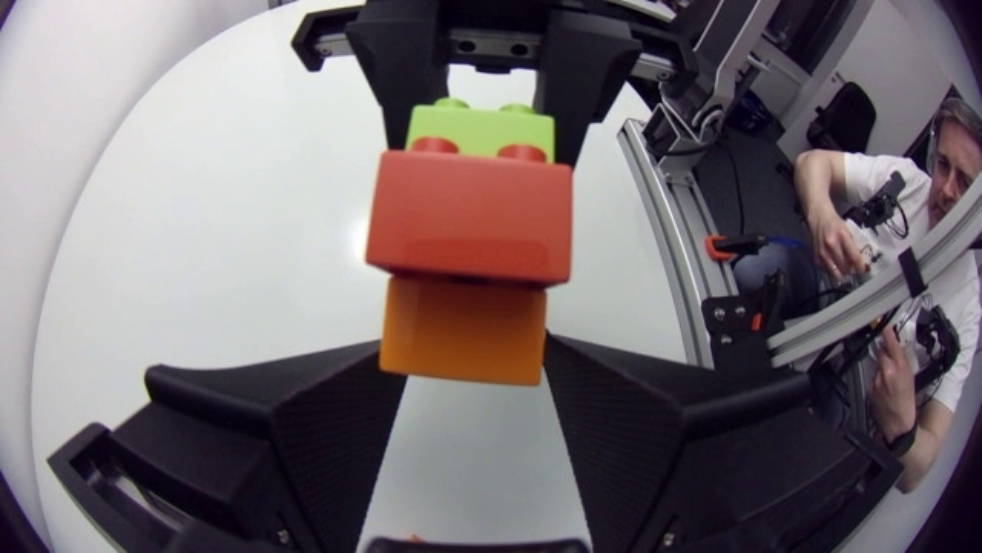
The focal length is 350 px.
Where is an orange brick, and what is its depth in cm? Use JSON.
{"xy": [462, 329], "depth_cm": 6.6}
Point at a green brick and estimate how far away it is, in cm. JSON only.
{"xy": [482, 131], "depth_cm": 7.2}
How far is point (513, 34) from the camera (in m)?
0.111
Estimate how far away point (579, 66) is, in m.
0.090
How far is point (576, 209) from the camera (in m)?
0.383
